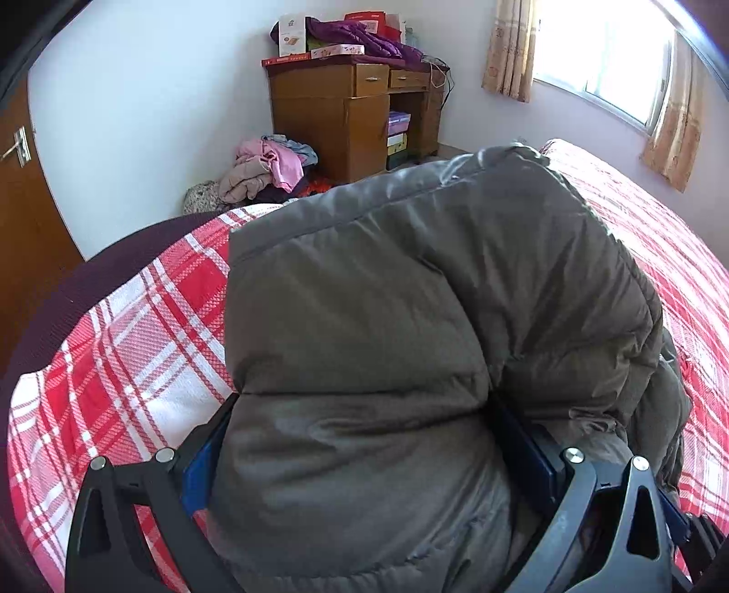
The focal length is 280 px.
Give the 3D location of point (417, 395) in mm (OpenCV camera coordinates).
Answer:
(17, 28, 89)

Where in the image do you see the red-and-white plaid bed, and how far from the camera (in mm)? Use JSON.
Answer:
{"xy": [136, 329], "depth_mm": 164}

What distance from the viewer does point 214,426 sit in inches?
3.24

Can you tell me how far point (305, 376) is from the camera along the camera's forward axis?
3.51 inches

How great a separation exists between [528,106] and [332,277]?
2.06 meters

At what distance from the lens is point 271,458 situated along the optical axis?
0.242 feet

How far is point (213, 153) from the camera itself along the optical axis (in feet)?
3.36

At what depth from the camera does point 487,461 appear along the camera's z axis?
0.08 meters

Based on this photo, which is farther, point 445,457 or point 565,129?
point 565,129

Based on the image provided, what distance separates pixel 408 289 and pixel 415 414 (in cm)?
4.1

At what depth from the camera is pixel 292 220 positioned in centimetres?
9.9

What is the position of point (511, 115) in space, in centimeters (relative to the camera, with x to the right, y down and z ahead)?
(97.9, -132.5, 134.5)

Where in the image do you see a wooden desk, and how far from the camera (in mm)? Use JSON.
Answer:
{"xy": [346, 114], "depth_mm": 957}

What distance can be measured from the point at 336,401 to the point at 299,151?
1306mm

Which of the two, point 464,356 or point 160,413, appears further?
point 160,413

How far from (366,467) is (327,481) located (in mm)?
13

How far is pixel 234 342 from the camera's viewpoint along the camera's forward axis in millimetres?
97

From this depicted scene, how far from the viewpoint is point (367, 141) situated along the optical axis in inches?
45.09

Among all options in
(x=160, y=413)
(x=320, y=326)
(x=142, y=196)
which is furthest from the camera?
(x=142, y=196)
